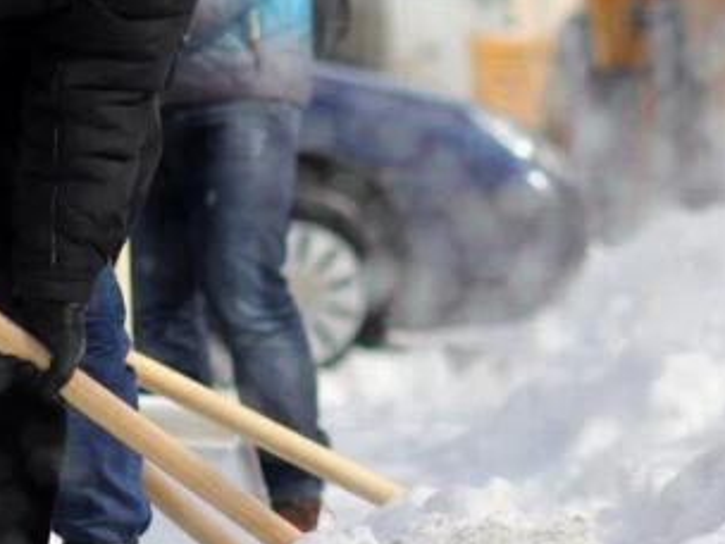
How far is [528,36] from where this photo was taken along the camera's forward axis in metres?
44.0

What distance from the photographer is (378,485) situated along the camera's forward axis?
1237 centimetres

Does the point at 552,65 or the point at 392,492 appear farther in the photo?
the point at 552,65

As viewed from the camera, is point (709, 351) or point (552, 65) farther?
point (552, 65)

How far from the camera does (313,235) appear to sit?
24.1m

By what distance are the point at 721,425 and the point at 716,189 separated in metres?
16.4

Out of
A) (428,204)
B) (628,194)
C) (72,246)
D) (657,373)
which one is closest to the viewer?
(72,246)

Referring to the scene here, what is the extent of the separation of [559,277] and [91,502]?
543 inches

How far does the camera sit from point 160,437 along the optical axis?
35.8 ft

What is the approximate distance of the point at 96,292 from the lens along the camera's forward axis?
1114 centimetres

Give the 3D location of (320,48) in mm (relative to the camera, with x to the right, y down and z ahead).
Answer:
(-86, -461, 15683)

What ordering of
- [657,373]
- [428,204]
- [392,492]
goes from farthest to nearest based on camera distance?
1. [428,204]
2. [657,373]
3. [392,492]

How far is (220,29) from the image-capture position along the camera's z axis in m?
14.4

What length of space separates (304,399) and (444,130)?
9.26 m

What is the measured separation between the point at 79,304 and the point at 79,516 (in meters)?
1.20

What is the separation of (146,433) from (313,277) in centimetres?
1325

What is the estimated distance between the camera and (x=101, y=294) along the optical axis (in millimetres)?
11200

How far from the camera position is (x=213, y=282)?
48.4 ft

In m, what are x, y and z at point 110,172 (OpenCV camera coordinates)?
(-0.34, -0.13, 10.28)

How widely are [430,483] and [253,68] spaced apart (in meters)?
3.62

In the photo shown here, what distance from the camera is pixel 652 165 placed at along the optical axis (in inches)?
1378

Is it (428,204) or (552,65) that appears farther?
(552,65)

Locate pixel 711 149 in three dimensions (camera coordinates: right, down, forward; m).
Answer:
(1.58, -0.55, 34.18)
